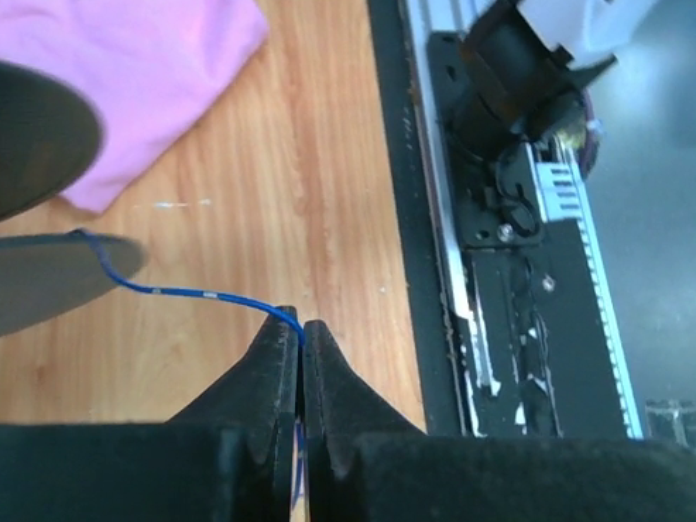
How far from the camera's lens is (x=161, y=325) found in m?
0.420

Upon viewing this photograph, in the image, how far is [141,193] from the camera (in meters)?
0.446

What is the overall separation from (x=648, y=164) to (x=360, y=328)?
0.301m

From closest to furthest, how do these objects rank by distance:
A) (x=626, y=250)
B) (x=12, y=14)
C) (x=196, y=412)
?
(x=196, y=412), (x=12, y=14), (x=626, y=250)

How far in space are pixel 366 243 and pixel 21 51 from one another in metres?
0.295

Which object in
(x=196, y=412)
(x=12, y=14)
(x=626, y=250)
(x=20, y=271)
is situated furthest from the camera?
(x=626, y=250)

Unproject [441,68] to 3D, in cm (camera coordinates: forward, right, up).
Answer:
(52.6, 7.9, 16.5)

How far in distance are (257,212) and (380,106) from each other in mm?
146

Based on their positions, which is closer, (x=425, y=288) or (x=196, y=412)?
(x=196, y=412)

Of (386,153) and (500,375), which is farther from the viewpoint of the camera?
(386,153)

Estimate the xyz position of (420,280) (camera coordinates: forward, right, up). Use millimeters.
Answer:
(483, 55, -15)

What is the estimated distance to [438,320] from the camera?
47.5 cm

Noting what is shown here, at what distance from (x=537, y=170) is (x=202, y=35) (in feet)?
0.973

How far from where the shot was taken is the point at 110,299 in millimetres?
418

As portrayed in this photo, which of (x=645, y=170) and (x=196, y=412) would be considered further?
(x=645, y=170)

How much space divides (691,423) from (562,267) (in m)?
0.148

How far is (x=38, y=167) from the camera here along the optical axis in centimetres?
25.2

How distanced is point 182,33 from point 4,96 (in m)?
0.312

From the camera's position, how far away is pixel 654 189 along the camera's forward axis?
0.538 metres

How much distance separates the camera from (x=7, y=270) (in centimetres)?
20.2

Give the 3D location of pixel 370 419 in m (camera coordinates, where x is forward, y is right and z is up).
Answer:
(0.084, 0.003, -0.022)

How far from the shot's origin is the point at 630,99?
0.565 meters

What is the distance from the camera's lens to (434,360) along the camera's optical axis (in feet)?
1.516
